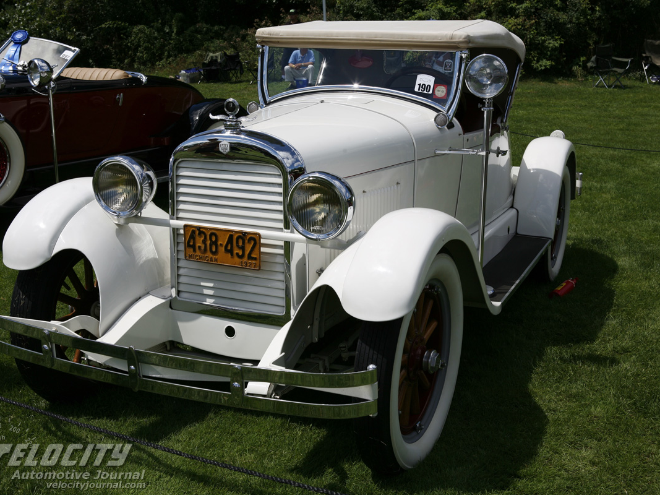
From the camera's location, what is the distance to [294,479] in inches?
104

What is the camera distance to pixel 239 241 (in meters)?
2.77

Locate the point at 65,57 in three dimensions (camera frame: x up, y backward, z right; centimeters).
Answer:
(191, -642, -265)

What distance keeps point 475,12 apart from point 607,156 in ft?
31.5

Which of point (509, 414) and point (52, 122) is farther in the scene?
point (52, 122)

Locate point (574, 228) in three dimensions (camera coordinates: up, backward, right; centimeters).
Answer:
(19, -627, 236)

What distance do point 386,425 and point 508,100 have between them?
9.78 ft

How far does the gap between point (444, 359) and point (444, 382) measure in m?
0.10

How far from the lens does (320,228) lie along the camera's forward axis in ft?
8.30

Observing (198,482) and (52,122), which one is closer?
(198,482)

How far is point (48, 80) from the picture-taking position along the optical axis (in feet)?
16.5

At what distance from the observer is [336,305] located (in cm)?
297

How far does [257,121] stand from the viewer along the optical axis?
3285 mm

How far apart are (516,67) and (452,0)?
15.0 m

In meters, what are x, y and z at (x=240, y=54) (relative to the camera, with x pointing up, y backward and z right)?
(5.71, -19.07, -2.66)

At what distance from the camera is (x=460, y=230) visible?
2752 mm

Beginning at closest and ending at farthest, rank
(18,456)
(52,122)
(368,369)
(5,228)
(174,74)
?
(368,369) < (18,456) < (52,122) < (5,228) < (174,74)

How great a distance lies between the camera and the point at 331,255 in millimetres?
3001

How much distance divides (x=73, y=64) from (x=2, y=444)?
58.8ft

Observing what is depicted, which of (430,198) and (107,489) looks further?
(430,198)

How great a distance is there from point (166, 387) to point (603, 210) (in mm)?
5661

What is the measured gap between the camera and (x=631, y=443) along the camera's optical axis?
289 cm

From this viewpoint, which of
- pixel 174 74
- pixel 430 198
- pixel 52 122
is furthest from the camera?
pixel 174 74
